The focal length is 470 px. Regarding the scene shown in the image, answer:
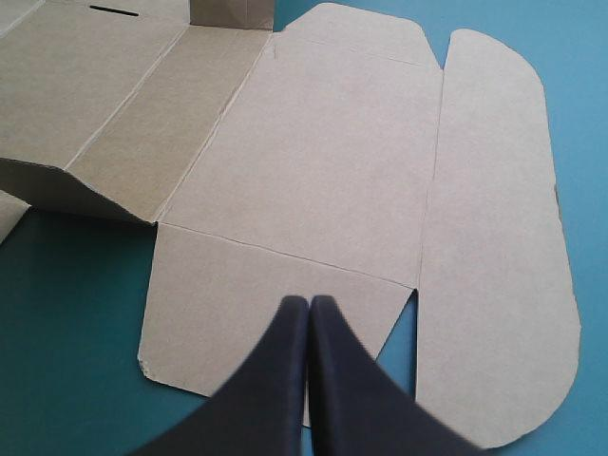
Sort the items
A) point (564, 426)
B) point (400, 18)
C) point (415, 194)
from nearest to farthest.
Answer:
point (564, 426) → point (415, 194) → point (400, 18)

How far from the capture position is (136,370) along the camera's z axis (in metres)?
0.235

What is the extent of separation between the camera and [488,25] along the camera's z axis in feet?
1.485

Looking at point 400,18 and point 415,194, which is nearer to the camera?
point 415,194

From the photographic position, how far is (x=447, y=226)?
29.8 centimetres

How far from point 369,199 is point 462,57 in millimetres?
193

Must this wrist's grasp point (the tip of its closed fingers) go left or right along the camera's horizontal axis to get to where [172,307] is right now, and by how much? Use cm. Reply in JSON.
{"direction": "left", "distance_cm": 7.2}

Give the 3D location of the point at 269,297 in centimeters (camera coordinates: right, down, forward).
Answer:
(-1.9, 5.1, 26.1)

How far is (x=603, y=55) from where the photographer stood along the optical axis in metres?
0.427

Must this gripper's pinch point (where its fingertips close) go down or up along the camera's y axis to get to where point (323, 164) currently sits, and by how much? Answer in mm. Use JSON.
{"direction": "up", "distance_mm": 61}

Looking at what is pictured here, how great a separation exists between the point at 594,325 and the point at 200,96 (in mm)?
301

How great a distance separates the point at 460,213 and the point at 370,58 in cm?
17.3

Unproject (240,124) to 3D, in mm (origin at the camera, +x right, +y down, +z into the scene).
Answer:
(-46, -60, 347)

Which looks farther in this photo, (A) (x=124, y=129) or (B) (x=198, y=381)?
(A) (x=124, y=129)

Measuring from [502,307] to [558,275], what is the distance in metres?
0.045

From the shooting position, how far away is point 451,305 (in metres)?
0.264

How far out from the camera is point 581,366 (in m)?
0.248

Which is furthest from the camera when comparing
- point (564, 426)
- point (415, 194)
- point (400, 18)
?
point (400, 18)

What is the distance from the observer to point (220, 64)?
391mm

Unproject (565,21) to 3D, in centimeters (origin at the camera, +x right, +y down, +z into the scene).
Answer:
(25.7, -18.1, 46.3)

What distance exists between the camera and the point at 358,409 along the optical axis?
0.071 metres

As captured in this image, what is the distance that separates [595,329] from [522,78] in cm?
22.7

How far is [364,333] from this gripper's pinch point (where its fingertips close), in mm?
138

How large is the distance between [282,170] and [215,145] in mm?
52

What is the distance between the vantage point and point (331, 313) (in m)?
0.107

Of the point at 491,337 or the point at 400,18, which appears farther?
the point at 400,18

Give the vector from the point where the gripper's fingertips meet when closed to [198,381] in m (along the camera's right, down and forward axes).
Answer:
(-0.053, 0.054, 0.110)
